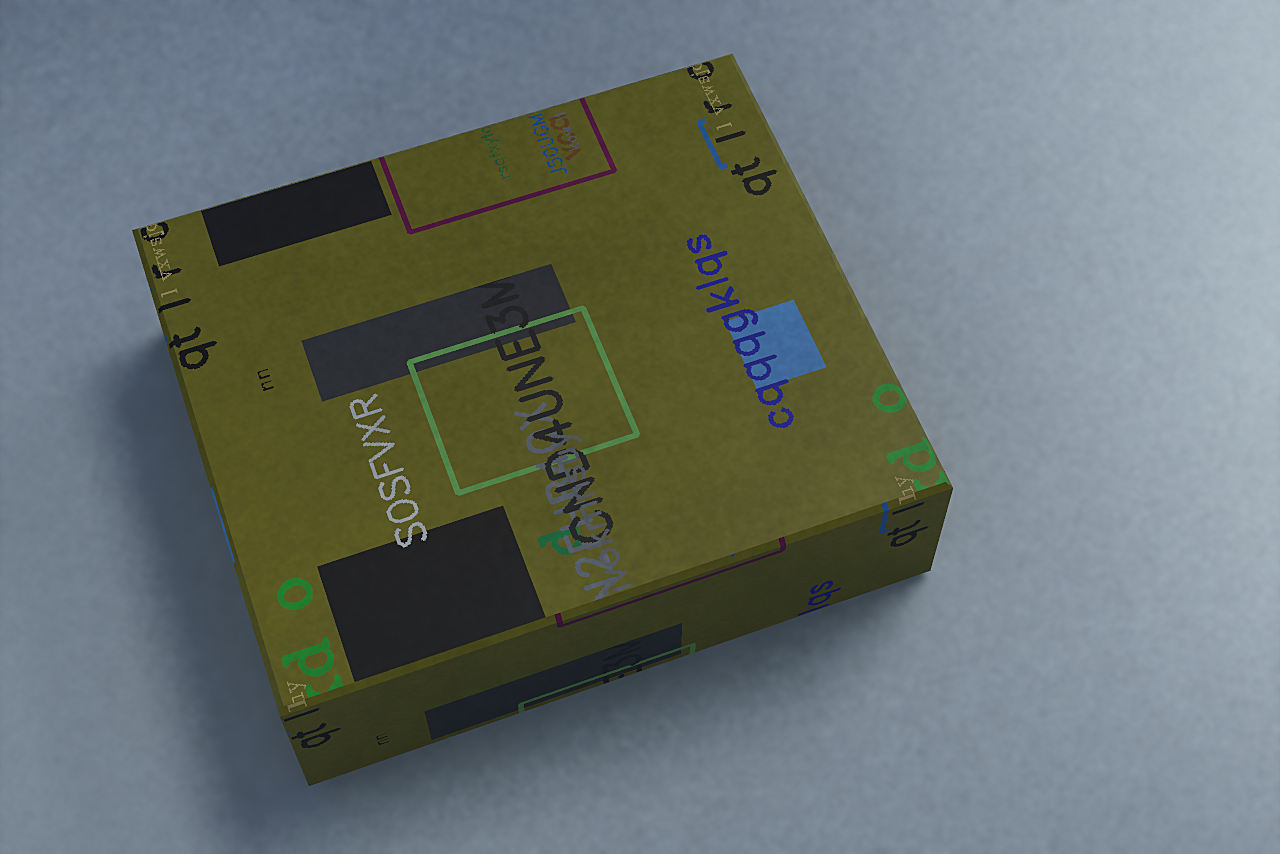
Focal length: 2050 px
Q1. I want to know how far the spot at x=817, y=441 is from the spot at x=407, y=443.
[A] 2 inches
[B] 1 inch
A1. A

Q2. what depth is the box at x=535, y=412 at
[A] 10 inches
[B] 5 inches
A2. A

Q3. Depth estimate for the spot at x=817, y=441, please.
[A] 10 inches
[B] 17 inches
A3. A

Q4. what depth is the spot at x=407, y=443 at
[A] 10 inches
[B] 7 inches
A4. A

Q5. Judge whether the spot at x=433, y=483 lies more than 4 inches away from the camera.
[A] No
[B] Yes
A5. B

